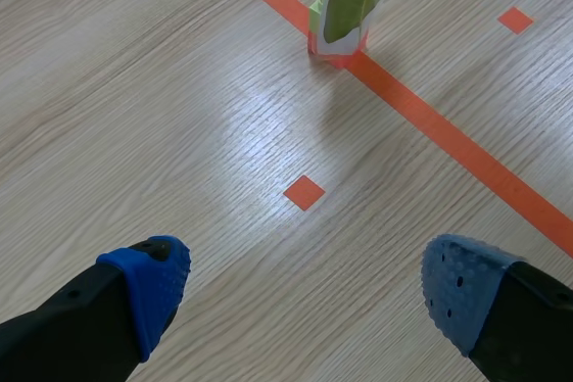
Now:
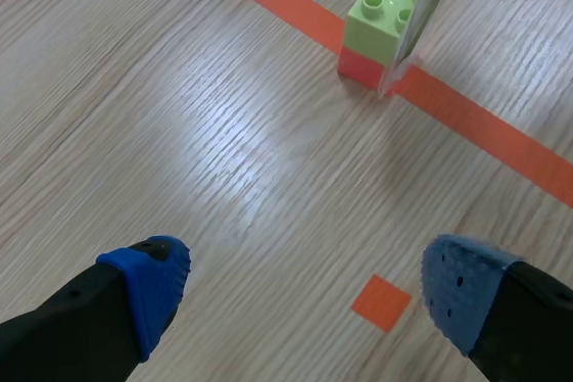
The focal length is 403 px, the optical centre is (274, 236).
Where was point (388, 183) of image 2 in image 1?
[326, 122]
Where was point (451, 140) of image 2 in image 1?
[375, 101]
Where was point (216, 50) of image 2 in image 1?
[230, 28]
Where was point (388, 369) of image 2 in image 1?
[301, 234]
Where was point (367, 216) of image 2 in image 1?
[307, 140]
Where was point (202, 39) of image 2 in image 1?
[223, 20]
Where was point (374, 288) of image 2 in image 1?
[302, 184]
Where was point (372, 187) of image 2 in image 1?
[315, 123]
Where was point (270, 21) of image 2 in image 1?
[270, 14]
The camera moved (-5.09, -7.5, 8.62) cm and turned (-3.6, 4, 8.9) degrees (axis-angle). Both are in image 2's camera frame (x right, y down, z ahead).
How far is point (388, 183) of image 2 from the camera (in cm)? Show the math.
Same point in image 1: (326, 122)
Lens distortion: small
Corrected for the turn = (326, 122) rotated by (3.6, -4, -8.9) degrees = (278, 90)
Shift in x = 278 - 388 = -110 px
Pixels from centre = 278 - 274 = 4 px
Depth = (focal length * move right - pixels from centre * move ahead) / shift = (403 * (-5.09) - 4 * 8.62) / (-110) = (-2051.27 - 34.48) / (-110) = -2085.75 / (-110) = 19.0 cm
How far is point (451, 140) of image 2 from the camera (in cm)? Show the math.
Same point in image 1: (375, 101)
Lens distortion: small
Corrected for the turn = (375, 101) rotated by (3.6, -4, -8.9) degrees = (324, 62)
Shift in x = 324 - 451 = -127 px
Pixels from centre = 324 - 274 = 50 px
Depth = (focal length * move right - pixels from centre * move ahead) / shift = (403 * (-5.09) - 50 * 8.62) / (-127) = (-2051.27 - 431) / (-127) = -2482.27 / (-127) = 19.5 cm
